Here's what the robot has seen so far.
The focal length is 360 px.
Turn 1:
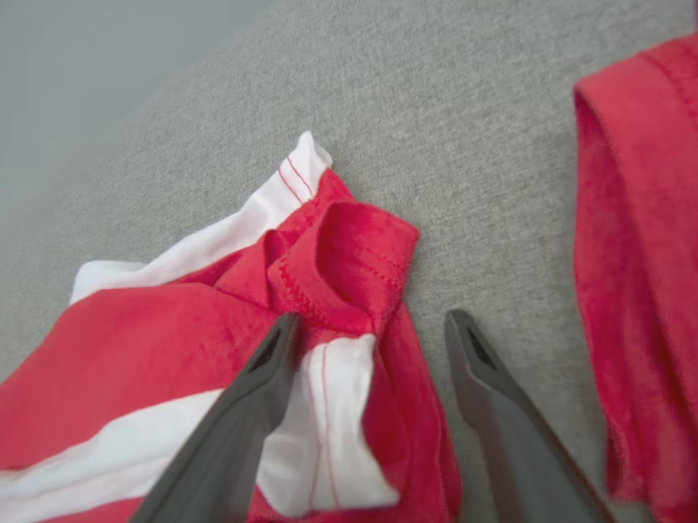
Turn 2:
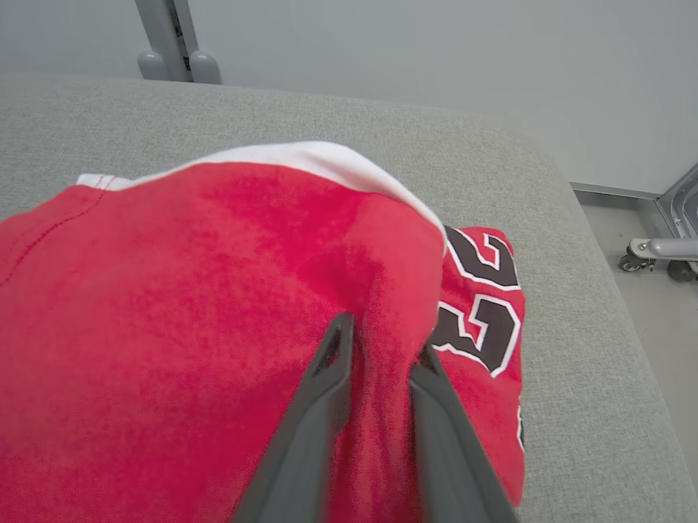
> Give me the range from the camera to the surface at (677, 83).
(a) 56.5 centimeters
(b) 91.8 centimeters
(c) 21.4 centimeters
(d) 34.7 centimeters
a
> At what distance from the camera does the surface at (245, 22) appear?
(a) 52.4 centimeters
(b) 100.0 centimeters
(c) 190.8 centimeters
a
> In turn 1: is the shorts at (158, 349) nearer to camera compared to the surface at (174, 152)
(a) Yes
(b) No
a
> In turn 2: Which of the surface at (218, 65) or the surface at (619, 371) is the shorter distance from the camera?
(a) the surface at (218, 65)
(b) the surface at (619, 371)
b
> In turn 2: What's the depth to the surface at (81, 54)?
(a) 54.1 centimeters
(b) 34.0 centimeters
a
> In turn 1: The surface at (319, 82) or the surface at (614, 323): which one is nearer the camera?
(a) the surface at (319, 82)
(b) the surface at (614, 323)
b
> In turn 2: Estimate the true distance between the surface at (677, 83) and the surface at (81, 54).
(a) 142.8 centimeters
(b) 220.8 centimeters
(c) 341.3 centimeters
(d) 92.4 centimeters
d
